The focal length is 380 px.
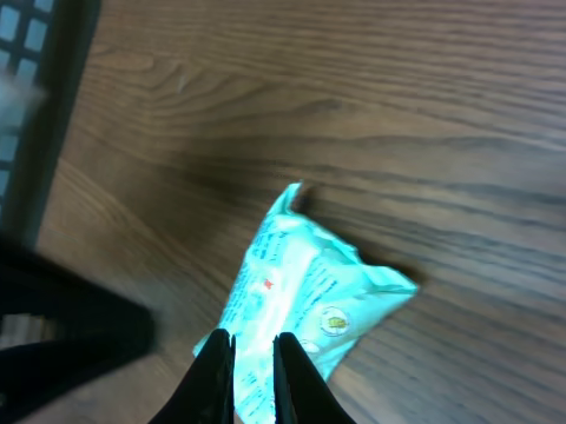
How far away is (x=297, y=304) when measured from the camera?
16.5cm

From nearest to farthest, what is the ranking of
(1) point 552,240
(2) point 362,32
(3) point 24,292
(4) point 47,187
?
(3) point 24,292, (1) point 552,240, (2) point 362,32, (4) point 47,187

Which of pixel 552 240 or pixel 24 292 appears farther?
pixel 552 240

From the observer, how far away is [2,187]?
1.181 feet

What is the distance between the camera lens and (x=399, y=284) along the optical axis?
14.9 cm

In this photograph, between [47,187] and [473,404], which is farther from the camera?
[47,187]

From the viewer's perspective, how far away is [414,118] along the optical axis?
17.7cm

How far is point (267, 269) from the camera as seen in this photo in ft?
0.587

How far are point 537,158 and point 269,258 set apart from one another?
0.114 meters

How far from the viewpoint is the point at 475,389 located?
152 mm

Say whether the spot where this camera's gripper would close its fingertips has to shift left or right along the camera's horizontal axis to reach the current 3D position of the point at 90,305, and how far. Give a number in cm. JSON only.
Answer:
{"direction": "left", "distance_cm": 6.7}

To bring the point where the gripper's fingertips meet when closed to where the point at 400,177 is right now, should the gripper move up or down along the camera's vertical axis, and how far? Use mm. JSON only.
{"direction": "up", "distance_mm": 50}

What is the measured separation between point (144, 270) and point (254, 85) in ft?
0.523

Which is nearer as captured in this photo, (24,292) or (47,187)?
(24,292)

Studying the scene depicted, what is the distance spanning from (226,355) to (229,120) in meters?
0.193

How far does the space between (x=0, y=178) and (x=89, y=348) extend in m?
0.298

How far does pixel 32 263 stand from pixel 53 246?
29.0 cm

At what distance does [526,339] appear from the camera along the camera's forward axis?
0.472 feet

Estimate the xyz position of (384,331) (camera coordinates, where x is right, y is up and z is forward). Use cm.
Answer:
(4.6, -5.4, 17.4)

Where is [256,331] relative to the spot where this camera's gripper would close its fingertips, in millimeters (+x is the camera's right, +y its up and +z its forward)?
(-8, -23, 88)

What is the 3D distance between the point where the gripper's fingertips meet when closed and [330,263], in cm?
6.8

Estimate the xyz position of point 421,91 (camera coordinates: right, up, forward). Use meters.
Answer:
(0.063, 0.055, 0.176)

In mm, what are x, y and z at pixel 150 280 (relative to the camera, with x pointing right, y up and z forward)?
(-99, -52, 281)

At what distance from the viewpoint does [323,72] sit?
208 mm

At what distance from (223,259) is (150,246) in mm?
79

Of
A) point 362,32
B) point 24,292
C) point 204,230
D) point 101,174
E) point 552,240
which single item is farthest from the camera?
point 101,174

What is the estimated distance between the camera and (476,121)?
161 millimetres
